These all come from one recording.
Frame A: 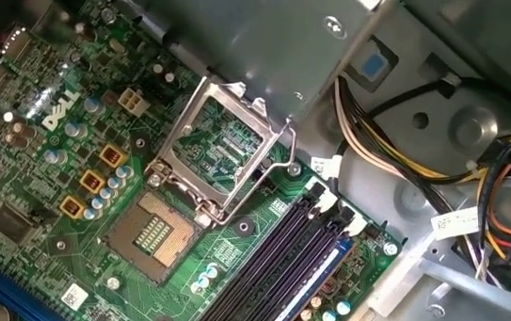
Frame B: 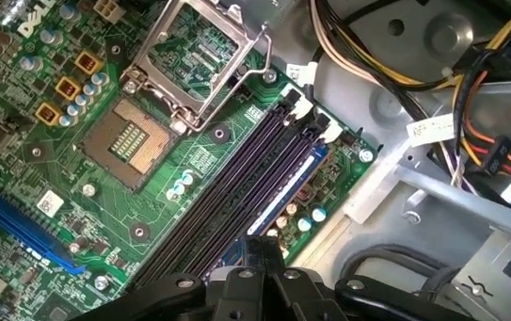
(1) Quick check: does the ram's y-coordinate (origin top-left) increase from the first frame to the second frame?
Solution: no
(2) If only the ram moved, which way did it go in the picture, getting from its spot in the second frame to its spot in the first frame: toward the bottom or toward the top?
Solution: toward the bottom
